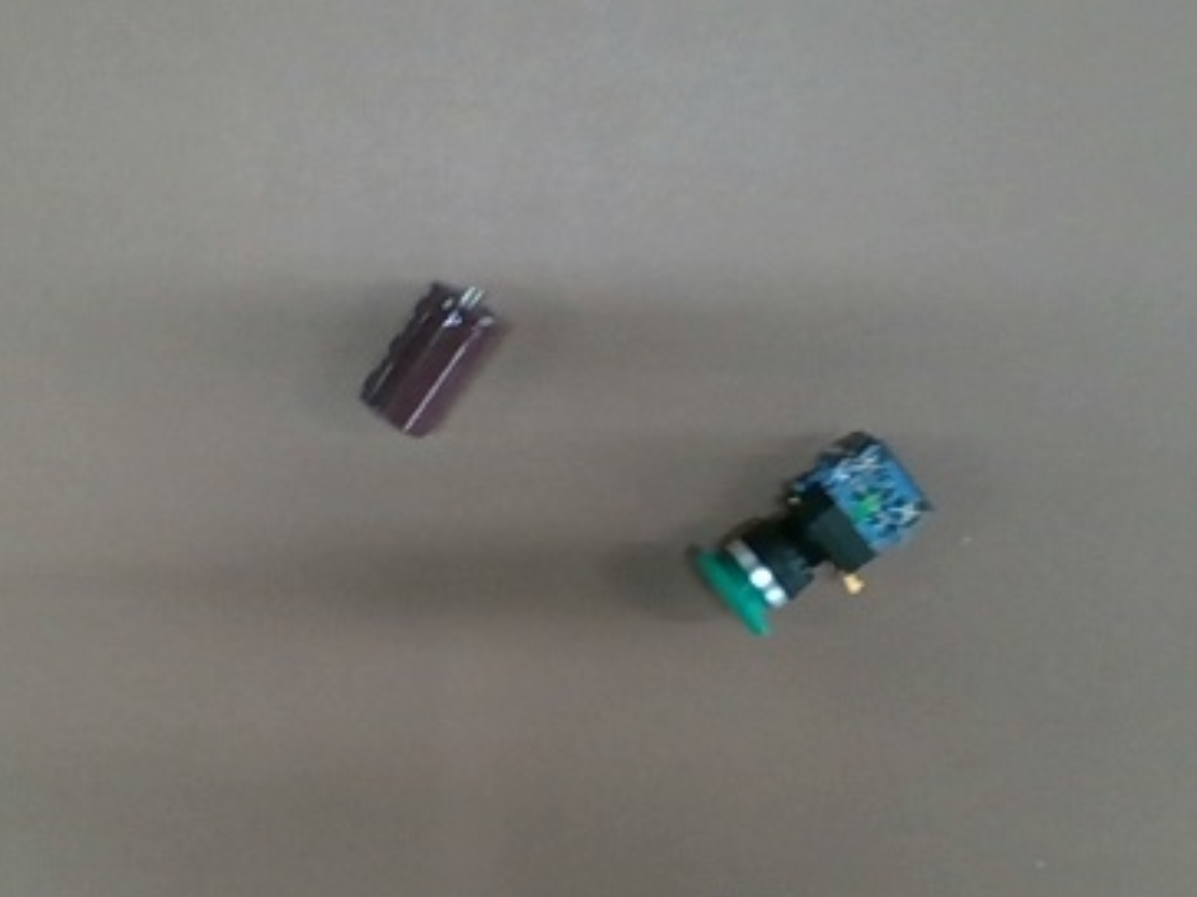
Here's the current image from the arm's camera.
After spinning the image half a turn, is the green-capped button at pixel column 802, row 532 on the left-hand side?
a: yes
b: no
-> a
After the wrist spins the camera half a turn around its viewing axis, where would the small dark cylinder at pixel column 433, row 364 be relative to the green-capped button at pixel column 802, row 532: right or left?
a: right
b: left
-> a
